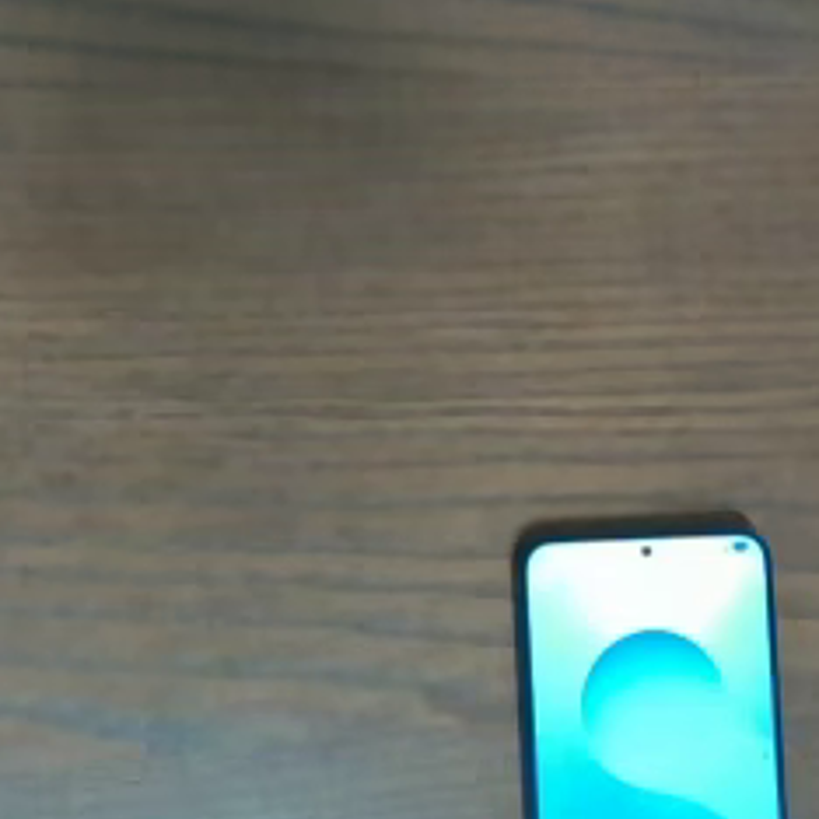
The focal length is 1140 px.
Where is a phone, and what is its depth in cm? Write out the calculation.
Location: (645, 593)
Edge pixels: (527, 810), (782, 799)
Size in the image = √((782 − 527)² + (810 − 799)²) = 255 px
Real size ≈ 7.5 cm
Depth = focal length × real size ÷ size in the image = 1140 × 7.5 ÷ 255 = 33.5 cm
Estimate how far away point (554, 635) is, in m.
0.322
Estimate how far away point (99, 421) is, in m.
0.321
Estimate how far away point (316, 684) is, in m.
0.323
